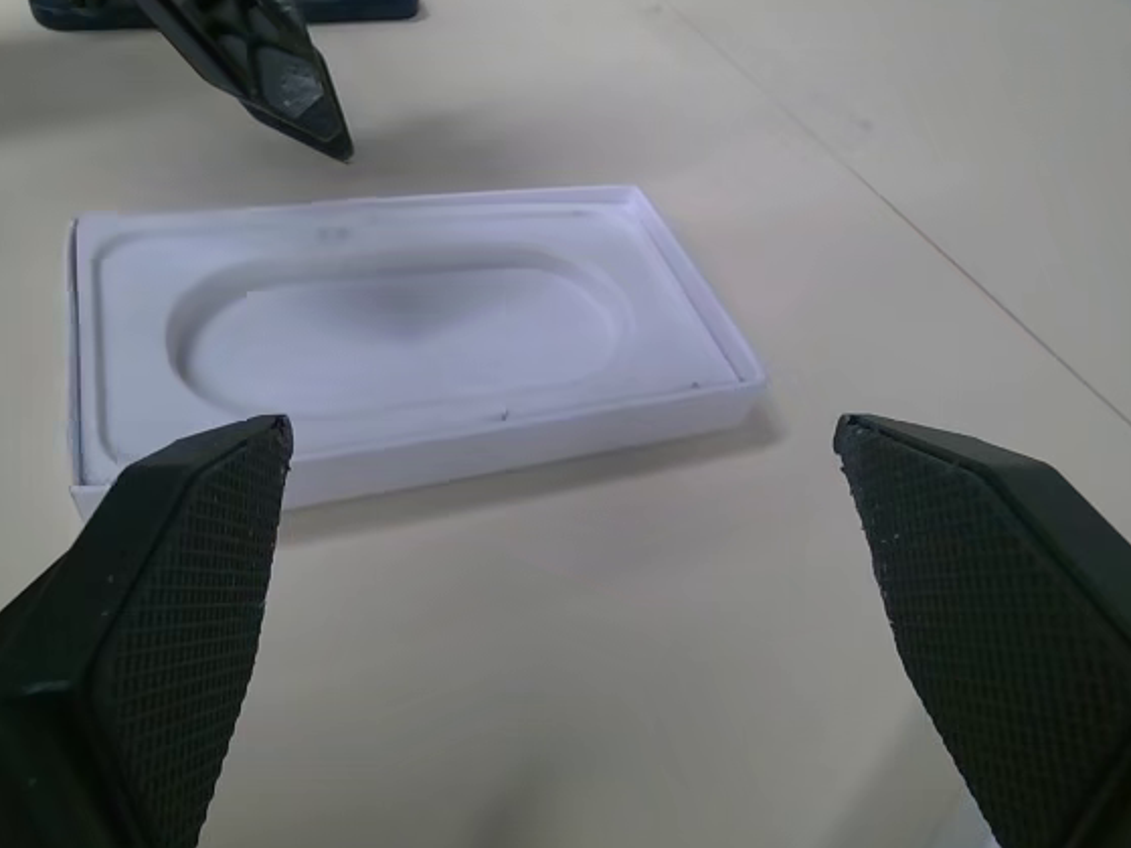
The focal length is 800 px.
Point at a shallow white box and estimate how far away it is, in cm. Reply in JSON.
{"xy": [440, 338], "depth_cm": 22.3}
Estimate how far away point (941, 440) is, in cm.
8.6
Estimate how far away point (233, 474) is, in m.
0.08
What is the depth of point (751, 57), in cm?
36.6
